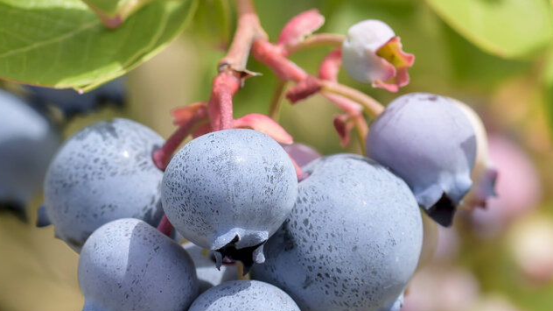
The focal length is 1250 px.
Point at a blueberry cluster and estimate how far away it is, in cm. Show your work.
Location: (251, 239)
Opposite edges: (78, 277), (487, 182)
Size in pixels = √((487 - 78)² + (277 - 182)²) = 420 px
Physical size ≈ 3.5 cm
Depth = focal length · physical size / size in pixels = 1250 · 3.5 / 420 = 10.4 cm
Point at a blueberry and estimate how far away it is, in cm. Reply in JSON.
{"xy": [346, 243], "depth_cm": 10.2}
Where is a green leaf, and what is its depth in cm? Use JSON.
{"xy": [62, 35], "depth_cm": 11.7}
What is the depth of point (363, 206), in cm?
10.2
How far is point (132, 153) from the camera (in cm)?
11.0
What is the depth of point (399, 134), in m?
0.109
